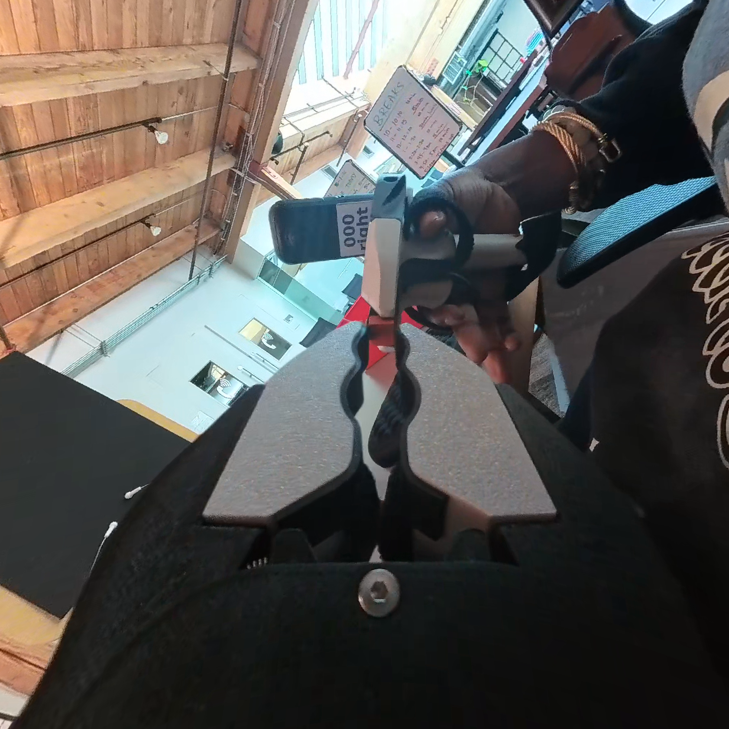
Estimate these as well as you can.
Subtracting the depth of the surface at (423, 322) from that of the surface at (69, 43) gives 90.0 inches.
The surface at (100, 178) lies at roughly 137.4 inches from the camera.
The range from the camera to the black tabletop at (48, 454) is 25.2 inches.
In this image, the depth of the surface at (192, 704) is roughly 1.7 inches.
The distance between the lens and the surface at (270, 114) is 166.2 inches.
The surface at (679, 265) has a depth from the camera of 5.7 inches.
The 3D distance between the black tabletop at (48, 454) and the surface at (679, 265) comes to 34.0 inches.
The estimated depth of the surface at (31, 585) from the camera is 21.3 inches.
